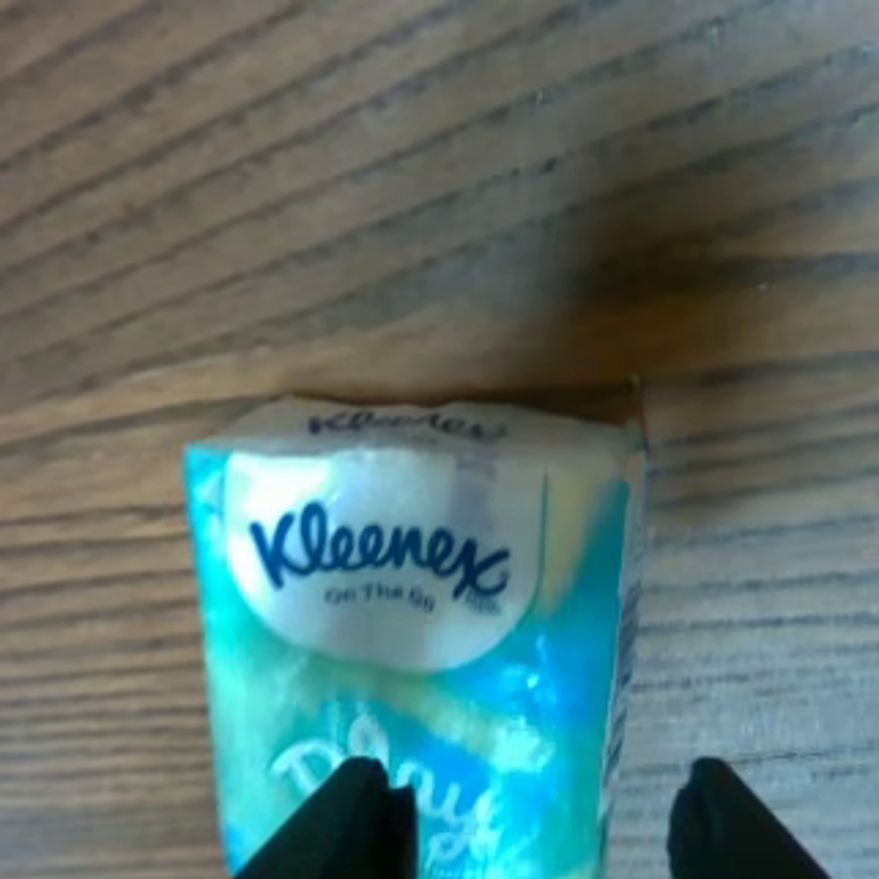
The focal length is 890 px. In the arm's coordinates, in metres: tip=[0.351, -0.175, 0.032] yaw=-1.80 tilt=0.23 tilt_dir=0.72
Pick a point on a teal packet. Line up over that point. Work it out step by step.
Teal packet: at (417, 532)
Going straight down, the gripper lands at: (522, 756)
Gap right in the image ≈ -0.012 m
Gap up in the image ≈ 0.027 m
Image right, in the arm's axes = (cos(yaw), sin(yaw)) = (cos(-1.80), sin(-1.80)) = (-0.227, -0.974)
Image up, in the arm's axes = (-sin(yaw), cos(yaw)) = (0.974, -0.227)
Move = gap right * image right + gap up * image up = -0.012 * (-0.227, -0.974) + 0.027 * (0.974, -0.227) = (0.029, 0.006) m
New position = tip + move = (0.351, -0.175) + (0.029, 0.006) = (0.380, -0.169) m
Length of the move = sqrt(0.029^2 + 0.006^2) = 0.030 m
Already lined up (within 0.02 m)? 0.030 >= 0.02, so no
